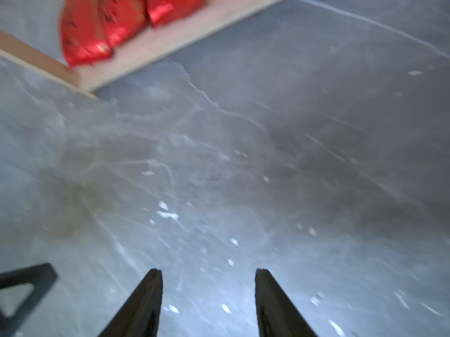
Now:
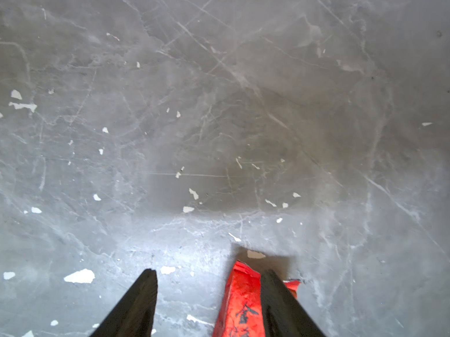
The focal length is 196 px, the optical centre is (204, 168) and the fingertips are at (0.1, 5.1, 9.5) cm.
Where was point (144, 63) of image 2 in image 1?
[273, 177]
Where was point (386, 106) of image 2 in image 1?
out of view
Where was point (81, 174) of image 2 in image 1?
[212, 282]
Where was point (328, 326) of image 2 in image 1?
out of view
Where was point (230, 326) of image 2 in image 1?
out of view
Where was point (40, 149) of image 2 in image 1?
[179, 254]
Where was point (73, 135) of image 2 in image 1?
[206, 244]
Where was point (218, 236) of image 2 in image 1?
out of view
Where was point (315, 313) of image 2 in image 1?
out of view
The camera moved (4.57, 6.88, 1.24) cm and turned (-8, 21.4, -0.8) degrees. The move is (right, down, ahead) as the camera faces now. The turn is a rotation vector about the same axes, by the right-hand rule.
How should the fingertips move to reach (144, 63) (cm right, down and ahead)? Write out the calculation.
Same point in image 1: (273, 177)
Lens distortion: small, but non-square pixels can throw off triangulation
Estimated depth ~ 17.2 cm
Right of the camera ~ -5.3 cm
Down from the camera ~ -8.6 cm
From the fingertips = (right, down, depth) - fingertips = (-5.3, -8.6, 17.2) - (0.1, 5.1, 9.5) = (-5.4, -13.7, 7.7) cm
If I closed now, would that point be between the fingertips? no
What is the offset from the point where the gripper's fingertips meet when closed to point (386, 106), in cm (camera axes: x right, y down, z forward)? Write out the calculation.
Same point in image 1: out of view, so can't triangulate
Estimated depth ~ 17.6 cm
Right of the camera ~ 16.3 cm
Down from the camera ~ -5.2 cm
From the fingertips = (right, down, depth) - fingertips = (16.3, -5.2, 17.6) - (0.1, 5.1, 9.5) = (16.2, -10.3, 8.1) cm
If I closed now, would that point be between the fingertips? no
